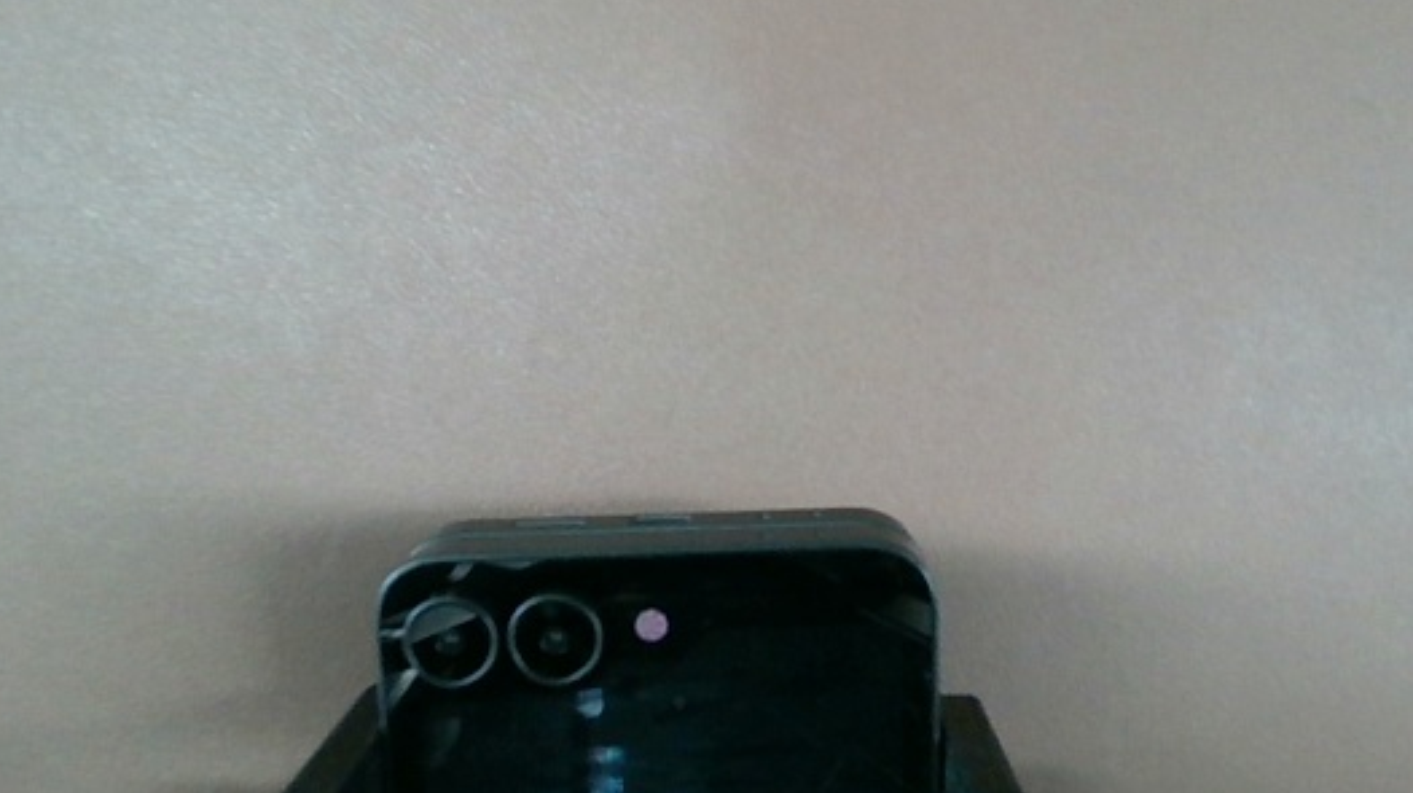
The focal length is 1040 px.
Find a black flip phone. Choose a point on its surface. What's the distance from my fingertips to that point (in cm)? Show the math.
Where the fingertips would meet: at (673, 730), depth ~ 16.4 cm
Black flip phone: at (662, 721), depth ~ 12.8 cm
Ahead = object depth - fingertip depth = 12.8 - 16.4 = -3.6 cm
Right of the fingertips ~ 0.1 cm
Down from the fingertips ~ -1.5 cm
Distance = sqrt(ahead**2 + right**2 + down**2) = sqrt((-3.6)**2 + 0.1**2 + (-1.5)**2) = 3.9 cm
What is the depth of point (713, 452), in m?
0.166
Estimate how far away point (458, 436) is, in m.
0.159
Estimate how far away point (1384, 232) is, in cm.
18.8
